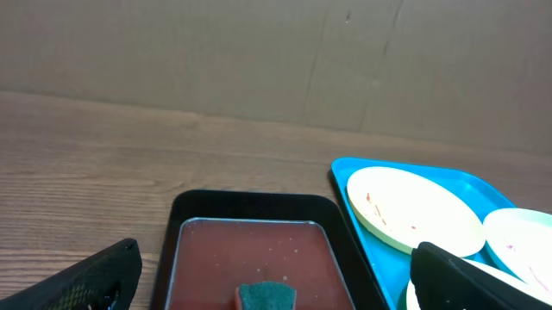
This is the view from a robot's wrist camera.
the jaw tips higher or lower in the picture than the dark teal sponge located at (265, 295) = higher
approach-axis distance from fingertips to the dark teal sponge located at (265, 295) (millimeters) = 85
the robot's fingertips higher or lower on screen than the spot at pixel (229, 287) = higher
